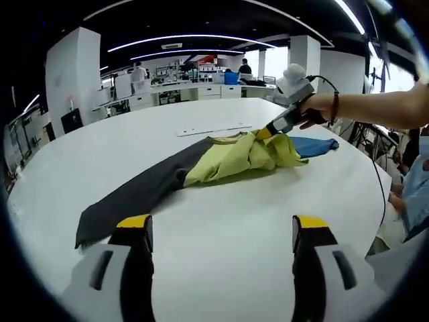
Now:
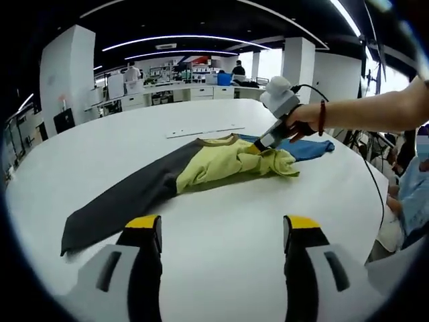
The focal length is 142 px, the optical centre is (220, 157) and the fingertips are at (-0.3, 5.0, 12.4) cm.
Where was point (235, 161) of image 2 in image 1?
[245, 158]
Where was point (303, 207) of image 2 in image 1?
[310, 204]
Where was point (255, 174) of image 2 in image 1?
[264, 171]
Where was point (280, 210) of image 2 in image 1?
[287, 208]
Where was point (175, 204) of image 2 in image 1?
[184, 199]
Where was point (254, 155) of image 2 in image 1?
[263, 152]
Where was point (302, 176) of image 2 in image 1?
[309, 174]
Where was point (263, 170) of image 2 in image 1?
[272, 167]
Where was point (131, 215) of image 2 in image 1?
[140, 210]
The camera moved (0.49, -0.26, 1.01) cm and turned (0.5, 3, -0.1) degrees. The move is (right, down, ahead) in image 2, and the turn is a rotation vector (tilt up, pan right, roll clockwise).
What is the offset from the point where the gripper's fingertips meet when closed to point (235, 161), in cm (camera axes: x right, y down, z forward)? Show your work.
Match in image 1: (245, 158)
Lens distortion: small
With the camera's turn undone = (245, 158) rotated by (-0.5, -3, 0.1) degrees = (237, 159)
Parallax in x = 237 − 235 = 2 px, too small to triangulate
Estimated depth ≈ 27.1 cm
Right of the camera = (x − centre x) × depth / focal length = (235 − 220) × 27.1 / 142 = 2.9 cm
Down from the camera = (y − centre y) × depth / focal length = (161 − 157) × 27.1 / 142 = 0.8 cm
Offset = (right, down, depth) − fingertips = (2.9, 0.8, 27.1) − (-0.3, 5.0, 12.4) = (3.2, -4.2, 14.7) cm
Would closing now pinch that exact spot? no
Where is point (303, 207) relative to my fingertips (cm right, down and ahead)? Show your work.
Match in image 1: (310, 204)
Lens distortion: too large to triangulate
Estimated depth ≈ 22.1 cm
Right of the camera ≈ 15.7 cm
Down from the camera ≈ 9.4 cm
Offset = (right, down, depth) − fingertips = (15.7, 9.4, 22.1) − (-0.3, 5.0, 12.4) = (16.0, 4.4, 9.7) cm
Would closing now pinch that exact spot? no
